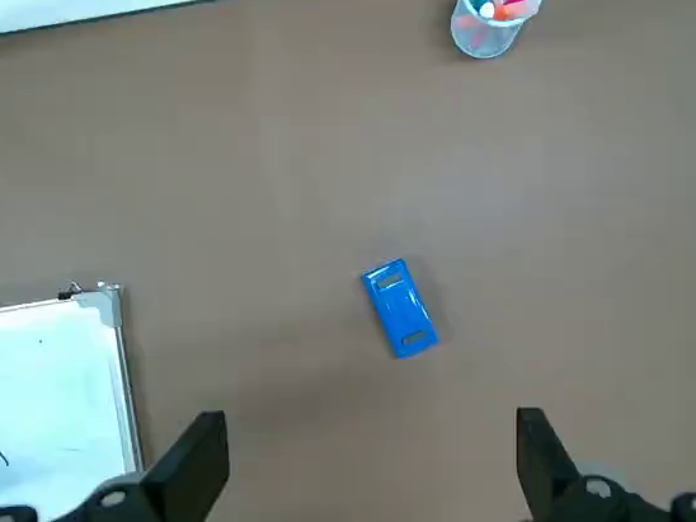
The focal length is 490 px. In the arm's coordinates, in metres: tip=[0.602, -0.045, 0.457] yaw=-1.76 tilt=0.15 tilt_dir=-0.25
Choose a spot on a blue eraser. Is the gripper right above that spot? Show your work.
Blue eraser: at (391, 288)
Going straight down, the gripper lands at: (394, 300)
Error right in the image ≈ -0.002 m
Error up in the image ≈ 0.013 m
Image right, in the arm's axes = (cos(yaw), sin(yaw)) = (cos(-1.76), sin(-1.76)) = (-0.188, -0.982)
Image up, in the arm's axes = (-sin(yaw), cos(yaw)) = (0.982, -0.188)
Move = error right * image right + error up * image up = -0.002 * (-0.188, -0.982) + 0.013 * (0.982, -0.188) = (0.013, 0.000) m
Target = tip + move = (0.602, -0.045) + (0.013, 0.000) = (0.615, -0.045) m
Length of the move = sqrt(0.013^2 + 0.000^2) = 0.013 m
Lined up (within 0.02 m)? 0.013 < 0.02, so yes
